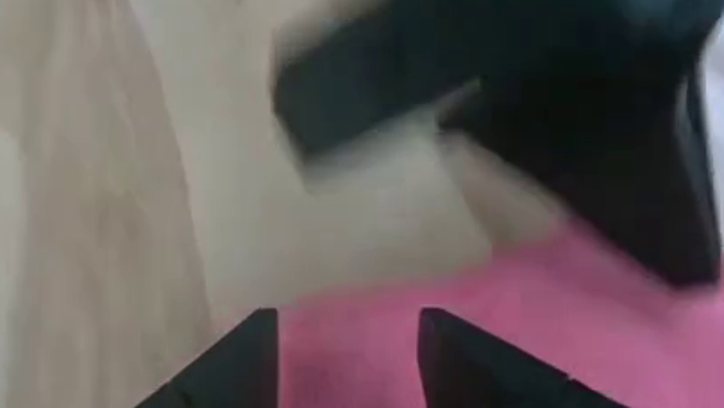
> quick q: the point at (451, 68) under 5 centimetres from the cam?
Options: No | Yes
No
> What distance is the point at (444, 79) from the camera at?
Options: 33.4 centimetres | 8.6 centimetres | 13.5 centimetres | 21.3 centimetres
8.6 centimetres
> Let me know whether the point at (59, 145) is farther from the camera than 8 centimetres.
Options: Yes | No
Yes
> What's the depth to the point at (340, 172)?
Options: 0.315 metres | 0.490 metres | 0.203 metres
0.203 metres
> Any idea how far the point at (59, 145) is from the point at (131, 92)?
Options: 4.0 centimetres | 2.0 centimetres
4.0 centimetres
